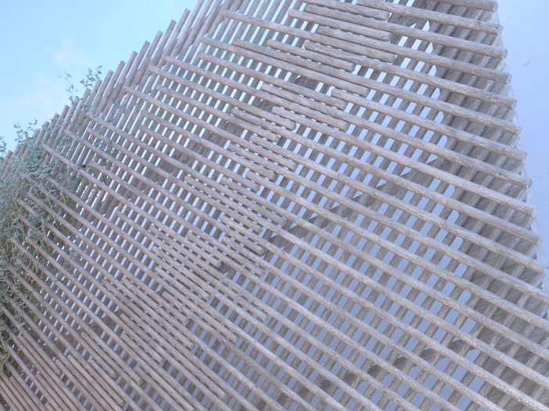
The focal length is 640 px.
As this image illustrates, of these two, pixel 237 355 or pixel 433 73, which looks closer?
pixel 237 355

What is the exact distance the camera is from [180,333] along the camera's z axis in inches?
125

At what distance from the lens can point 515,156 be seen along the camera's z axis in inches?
98.6

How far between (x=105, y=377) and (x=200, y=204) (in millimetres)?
1038

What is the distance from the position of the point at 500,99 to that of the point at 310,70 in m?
1.00

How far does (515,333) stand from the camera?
2174mm

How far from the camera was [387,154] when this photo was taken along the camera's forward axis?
113 inches

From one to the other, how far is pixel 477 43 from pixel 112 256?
218 cm

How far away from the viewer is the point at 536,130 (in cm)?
371

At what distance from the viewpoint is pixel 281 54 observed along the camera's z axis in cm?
354

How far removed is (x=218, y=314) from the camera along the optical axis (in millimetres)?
3055

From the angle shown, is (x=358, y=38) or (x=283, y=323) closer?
(x=283, y=323)

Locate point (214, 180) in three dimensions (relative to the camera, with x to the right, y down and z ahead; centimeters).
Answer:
(-31, -11, 359)

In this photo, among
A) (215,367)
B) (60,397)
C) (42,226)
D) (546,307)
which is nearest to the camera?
(546,307)

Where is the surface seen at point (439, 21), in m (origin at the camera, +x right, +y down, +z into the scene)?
(0.66, -0.69, 3.03)

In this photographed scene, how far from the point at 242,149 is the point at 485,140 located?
1.25 m

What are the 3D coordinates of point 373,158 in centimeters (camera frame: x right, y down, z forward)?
(42, -18, 299)

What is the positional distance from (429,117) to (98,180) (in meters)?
2.10

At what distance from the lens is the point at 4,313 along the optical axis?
426cm

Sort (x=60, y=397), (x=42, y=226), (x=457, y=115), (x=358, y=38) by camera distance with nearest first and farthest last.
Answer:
1. (x=457, y=115)
2. (x=358, y=38)
3. (x=60, y=397)
4. (x=42, y=226)

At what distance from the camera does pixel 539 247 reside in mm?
2361

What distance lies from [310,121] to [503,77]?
867mm

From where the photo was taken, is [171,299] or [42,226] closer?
[171,299]
